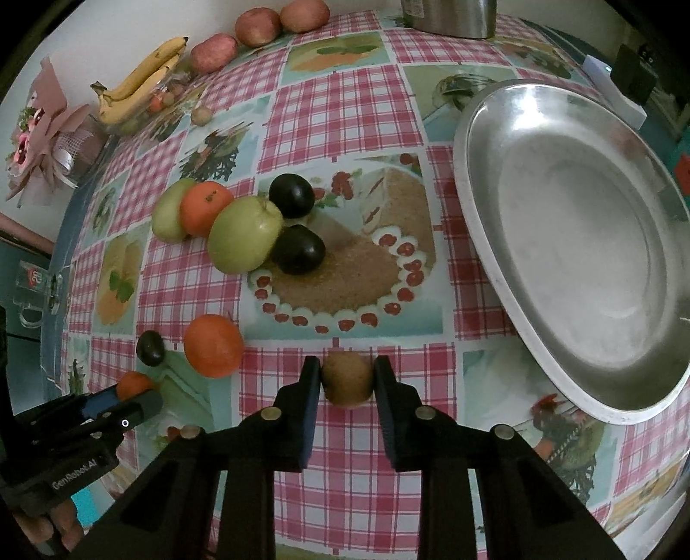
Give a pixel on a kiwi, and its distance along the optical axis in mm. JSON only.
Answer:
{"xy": [347, 379], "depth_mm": 107}

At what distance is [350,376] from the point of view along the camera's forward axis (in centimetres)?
10.8

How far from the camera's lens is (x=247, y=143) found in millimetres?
194

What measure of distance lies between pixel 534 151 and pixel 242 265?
209 mm

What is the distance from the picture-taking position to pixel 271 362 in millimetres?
146

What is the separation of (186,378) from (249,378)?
0.057 m

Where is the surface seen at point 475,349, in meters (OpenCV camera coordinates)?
(0.067, 0.027, 0.121)

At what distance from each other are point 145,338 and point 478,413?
22.3 cm

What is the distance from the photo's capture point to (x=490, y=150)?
129 millimetres

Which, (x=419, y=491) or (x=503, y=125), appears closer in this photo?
(x=419, y=491)

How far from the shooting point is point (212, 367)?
0.415 feet

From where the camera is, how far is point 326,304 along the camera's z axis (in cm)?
14.5

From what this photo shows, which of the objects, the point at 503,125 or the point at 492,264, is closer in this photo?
the point at 492,264

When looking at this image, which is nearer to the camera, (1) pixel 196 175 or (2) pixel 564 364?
(2) pixel 564 364

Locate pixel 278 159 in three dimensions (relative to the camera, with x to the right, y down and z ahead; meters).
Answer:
(-0.050, -0.105, 0.179)

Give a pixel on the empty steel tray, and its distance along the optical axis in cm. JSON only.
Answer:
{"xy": [482, 241], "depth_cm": 9.9}

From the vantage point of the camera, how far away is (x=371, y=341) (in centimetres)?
13.5

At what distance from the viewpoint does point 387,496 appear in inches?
4.30

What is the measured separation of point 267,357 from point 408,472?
10.2cm
